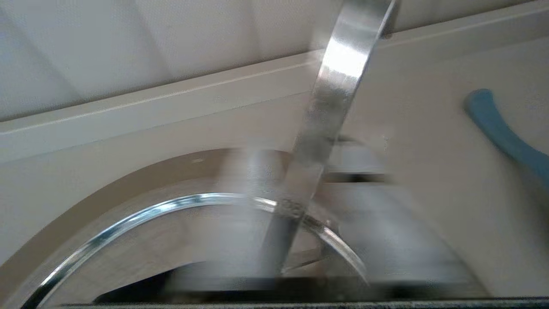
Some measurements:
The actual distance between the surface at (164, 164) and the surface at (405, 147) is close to 0.189 meters.
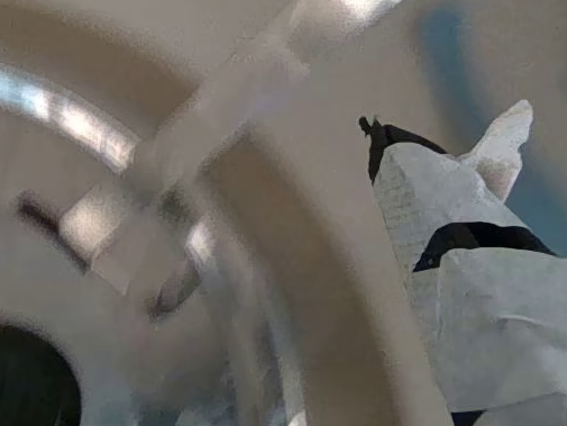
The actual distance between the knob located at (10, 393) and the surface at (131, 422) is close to 0.045 meters.
